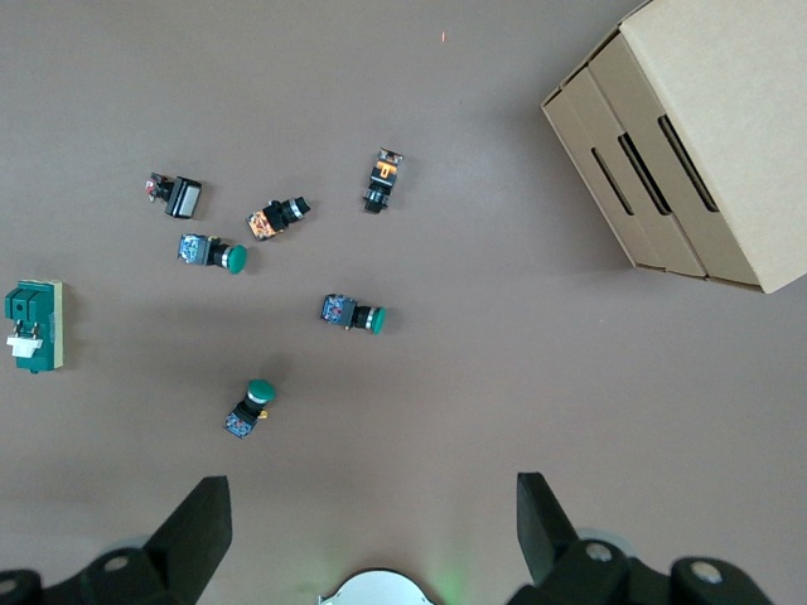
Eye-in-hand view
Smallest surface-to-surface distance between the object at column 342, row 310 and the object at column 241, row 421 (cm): 12.2 centimetres
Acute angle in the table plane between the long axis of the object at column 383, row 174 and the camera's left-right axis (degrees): 68 deg
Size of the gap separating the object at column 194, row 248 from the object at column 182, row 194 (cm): 2.0 centimetres
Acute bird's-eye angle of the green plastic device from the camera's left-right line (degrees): 84 deg
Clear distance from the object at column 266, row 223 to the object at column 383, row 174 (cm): 7.0 centimetres
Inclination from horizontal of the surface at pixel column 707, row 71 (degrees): 1 deg
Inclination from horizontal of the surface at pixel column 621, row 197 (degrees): 89 deg
